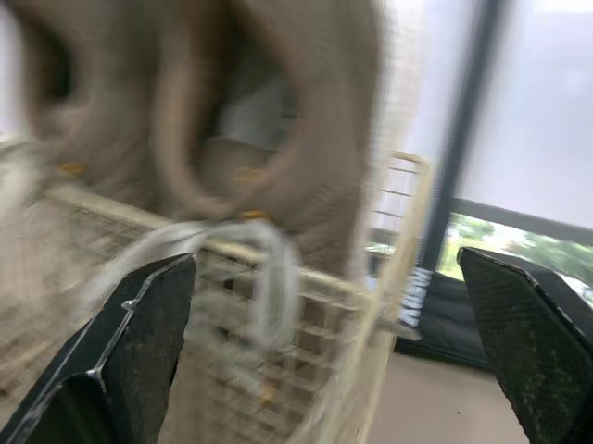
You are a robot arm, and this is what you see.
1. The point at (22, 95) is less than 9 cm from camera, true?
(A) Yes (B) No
B
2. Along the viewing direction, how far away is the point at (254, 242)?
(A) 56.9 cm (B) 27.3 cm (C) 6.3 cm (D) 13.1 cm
D
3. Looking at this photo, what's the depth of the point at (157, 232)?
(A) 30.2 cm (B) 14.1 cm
B
